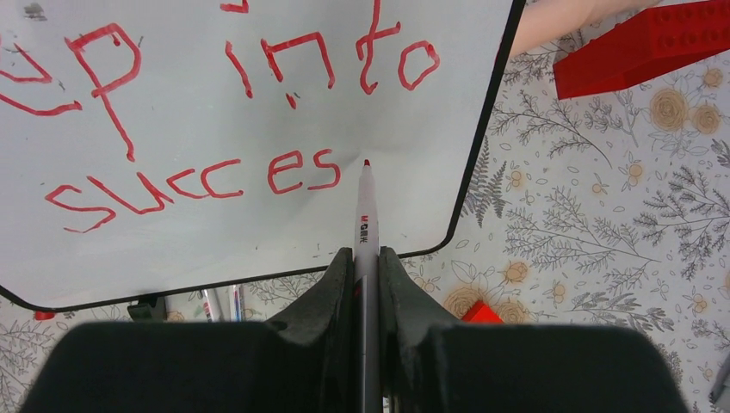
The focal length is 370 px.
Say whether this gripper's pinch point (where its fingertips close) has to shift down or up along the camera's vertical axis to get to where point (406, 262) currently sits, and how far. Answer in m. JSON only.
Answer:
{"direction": "down", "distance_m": 0.025}

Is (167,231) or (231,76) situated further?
(167,231)

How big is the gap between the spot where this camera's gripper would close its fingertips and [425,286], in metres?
0.18

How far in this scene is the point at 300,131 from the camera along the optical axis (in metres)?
0.18

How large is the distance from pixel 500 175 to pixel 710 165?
0.692 ft

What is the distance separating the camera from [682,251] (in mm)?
344

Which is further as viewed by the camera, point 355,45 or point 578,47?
point 578,47

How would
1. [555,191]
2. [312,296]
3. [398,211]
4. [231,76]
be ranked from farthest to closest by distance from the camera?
[555,191] → [398,211] → [231,76] → [312,296]

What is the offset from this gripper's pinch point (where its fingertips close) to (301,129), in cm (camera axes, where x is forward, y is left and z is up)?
(3.1, 3.2, 5.8)

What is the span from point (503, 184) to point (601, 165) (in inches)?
3.78

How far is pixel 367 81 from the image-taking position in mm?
168

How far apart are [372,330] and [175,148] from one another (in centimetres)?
13.2

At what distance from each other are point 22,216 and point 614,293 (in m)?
0.43

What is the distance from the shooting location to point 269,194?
0.691 ft

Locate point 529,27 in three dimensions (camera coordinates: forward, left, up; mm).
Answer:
(290, -127, 144)

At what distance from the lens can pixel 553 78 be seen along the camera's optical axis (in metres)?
0.33

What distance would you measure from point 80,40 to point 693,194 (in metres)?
0.46

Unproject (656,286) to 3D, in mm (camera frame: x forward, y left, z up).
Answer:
(341, -267, -70)

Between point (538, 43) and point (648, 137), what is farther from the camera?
point (648, 137)

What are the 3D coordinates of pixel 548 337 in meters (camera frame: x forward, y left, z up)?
(0.033, -0.016, -0.011)

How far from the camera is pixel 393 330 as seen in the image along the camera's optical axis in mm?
74

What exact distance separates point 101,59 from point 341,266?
12.0cm

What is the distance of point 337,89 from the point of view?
0.17 metres

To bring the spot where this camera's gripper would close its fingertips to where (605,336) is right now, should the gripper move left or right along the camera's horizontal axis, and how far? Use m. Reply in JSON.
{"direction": "right", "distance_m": 0.022}

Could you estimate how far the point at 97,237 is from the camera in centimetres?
20.7

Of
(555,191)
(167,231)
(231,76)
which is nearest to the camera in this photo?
(231,76)

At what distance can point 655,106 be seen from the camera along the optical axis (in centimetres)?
33.9
